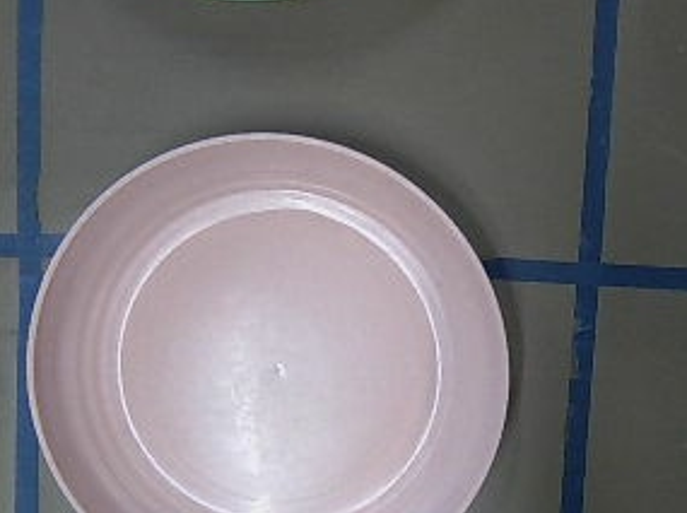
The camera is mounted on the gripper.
the spot at pixel (659, 270) depth from viewpoint: 48.4 cm
Euclidean the spot at pixel (6, 316)–the spot at pixel (659, 270): 28.9 cm
the spot at pixel (625, 429) distance from viewpoint: 48.7 cm
